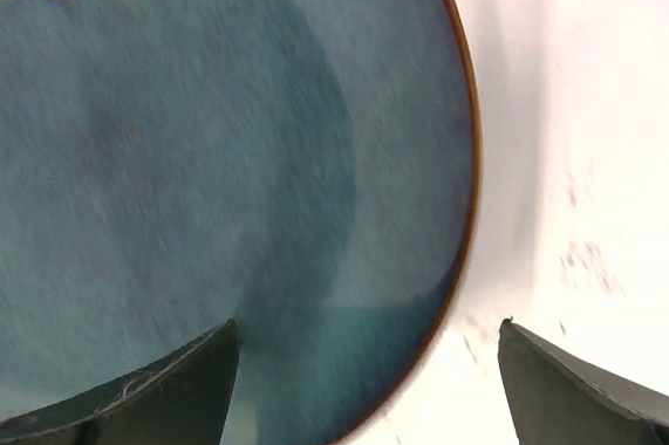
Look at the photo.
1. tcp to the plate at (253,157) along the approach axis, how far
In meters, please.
I'd say 0.04 meters.
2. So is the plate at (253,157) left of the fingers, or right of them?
I'd say left.
